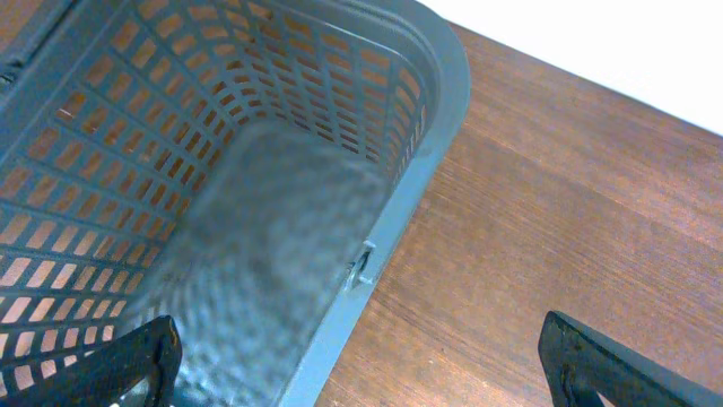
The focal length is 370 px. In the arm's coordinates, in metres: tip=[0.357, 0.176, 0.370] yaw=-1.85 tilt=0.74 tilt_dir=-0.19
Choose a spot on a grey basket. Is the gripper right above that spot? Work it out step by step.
Grey basket: at (229, 129)
Going straight down, the gripper lands at: (385, 314)
Gap right in the picture ≈ -0.201 m
Gap up in the picture ≈ 0.233 m
Picture right, in the arm's axes = (cos(yaw), sin(yaw)) = (cos(-1.85), sin(-1.85)) = (-0.276, -0.961)
Picture up, in the arm's axes = (-sin(yaw), cos(yaw)) = (0.961, -0.276)
Move = gap right × picture right + gap up × picture up = -0.201 × (-0.276, -0.961) + 0.233 × (0.961, -0.276) = (0.279, 0.129) m
Goal = tip + move = (0.357, 0.176) + (0.279, 0.129) = (0.636, 0.305) m
Distance to move = √(0.279² + 0.129²) = 0.307 m
Lined up (within 0.02 m)? 0.307 ≥ 0.02, so no
